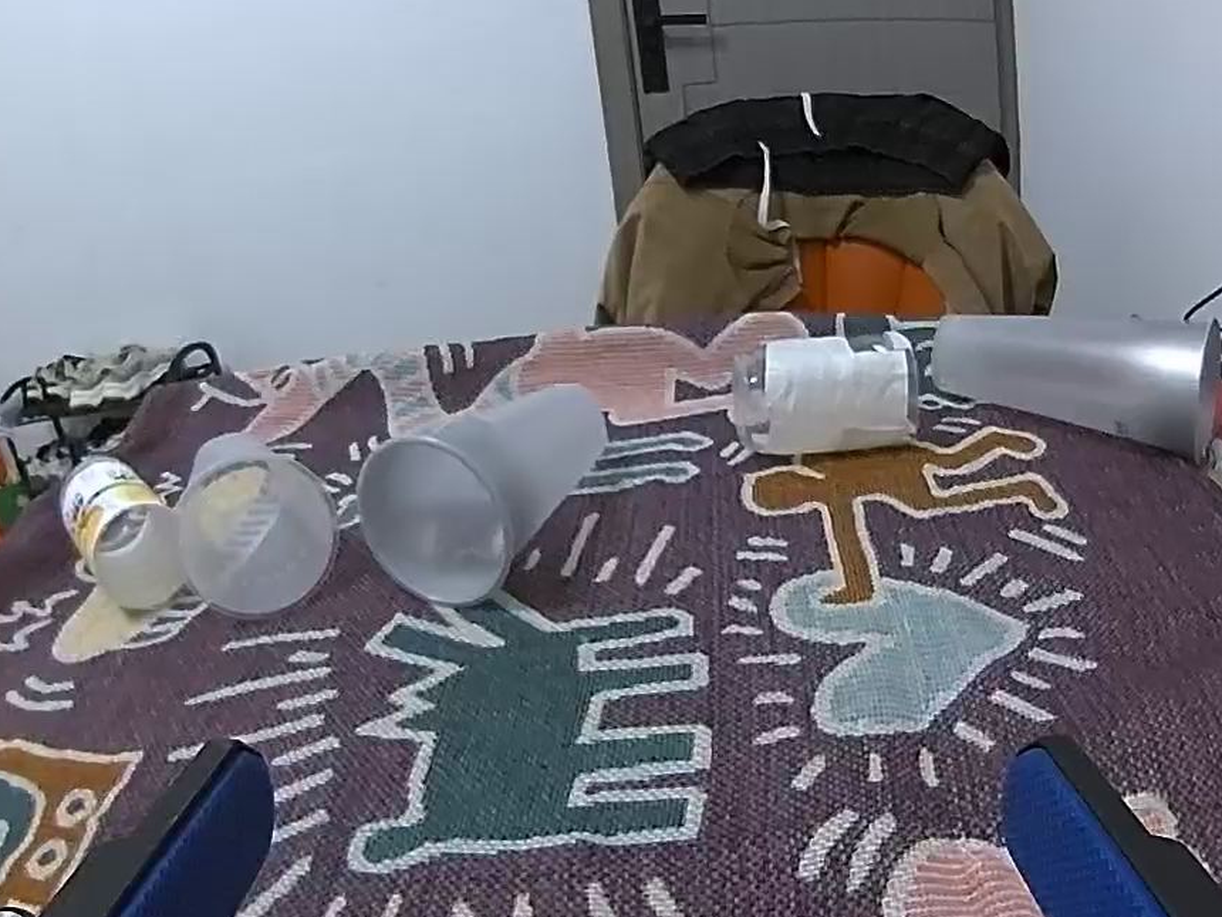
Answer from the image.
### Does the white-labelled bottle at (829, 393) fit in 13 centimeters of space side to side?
Yes.

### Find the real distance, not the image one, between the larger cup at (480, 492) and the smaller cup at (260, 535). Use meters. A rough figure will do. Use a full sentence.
Measured in 3D, the distance from the larger cup at (480, 492) to the smaller cup at (260, 535) is 0.12 meters.

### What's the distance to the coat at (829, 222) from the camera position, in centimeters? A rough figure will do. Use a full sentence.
From where the picture was taken, the coat at (829, 222) is about 112 centimeters away.

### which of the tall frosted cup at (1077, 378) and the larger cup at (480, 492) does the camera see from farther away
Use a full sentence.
Looking at the tall frosted cup at (1077, 378) and the larger cup at (480, 492), the one further back is the tall frosted cup.

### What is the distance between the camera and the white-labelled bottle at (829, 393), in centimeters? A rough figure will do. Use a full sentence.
Looking through the camera, the white-labelled bottle at (829, 393) is about 48 centimeters away.

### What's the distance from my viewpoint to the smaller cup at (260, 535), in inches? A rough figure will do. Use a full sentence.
The estimated depth of the smaller cup at (260, 535) from the camera is 16 inches.

